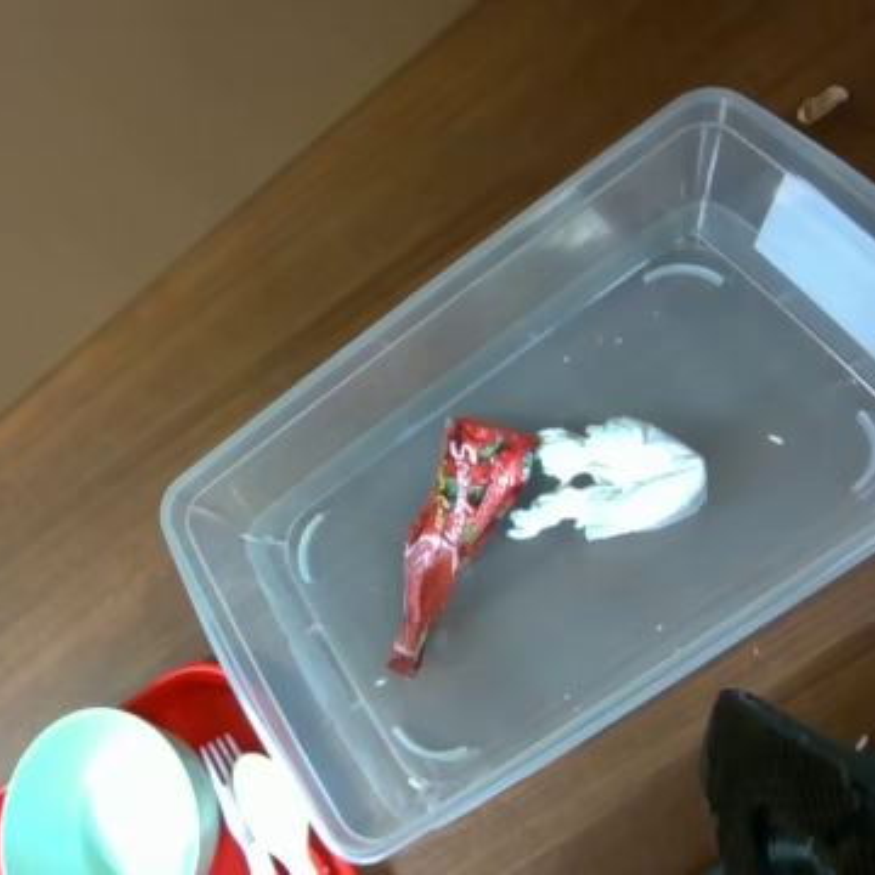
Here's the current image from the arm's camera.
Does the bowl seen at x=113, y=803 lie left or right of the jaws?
left
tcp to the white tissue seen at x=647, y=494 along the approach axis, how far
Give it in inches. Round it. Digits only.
10
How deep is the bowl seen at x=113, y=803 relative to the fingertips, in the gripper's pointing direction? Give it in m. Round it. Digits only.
0.24
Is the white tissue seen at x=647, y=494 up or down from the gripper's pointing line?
down
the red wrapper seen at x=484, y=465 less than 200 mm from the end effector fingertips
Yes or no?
no
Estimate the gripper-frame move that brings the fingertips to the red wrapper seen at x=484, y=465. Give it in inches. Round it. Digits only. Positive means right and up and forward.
3, -4, 11
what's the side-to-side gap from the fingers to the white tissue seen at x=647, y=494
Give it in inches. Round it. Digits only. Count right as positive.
6
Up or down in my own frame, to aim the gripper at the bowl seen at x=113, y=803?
down
